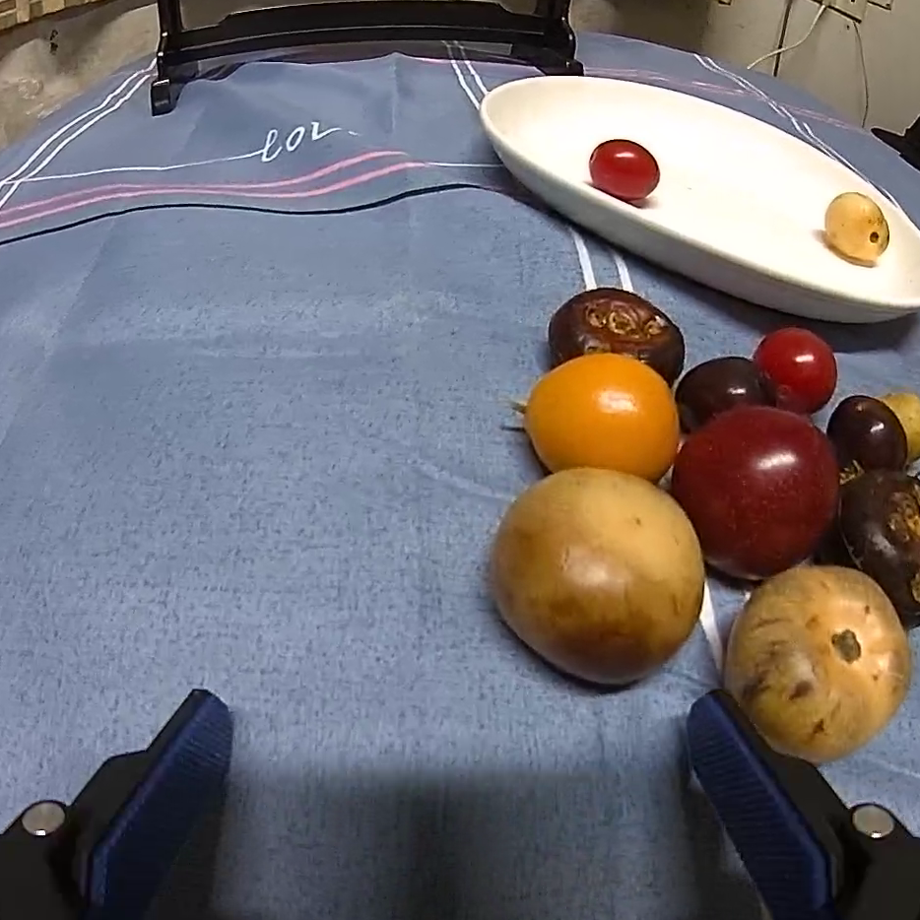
What's the range from the camera to the white oval plate?
258 millimeters.
What's the range from the camera to the tan round fruit at (595,560)?
107 millimeters.
What's the range from the camera to the glossy red round fruit at (792,356)?
165 millimeters.
Estimate the tan round fruit at (595,560)'s real width, not how big it looks in the image.
43 millimeters.
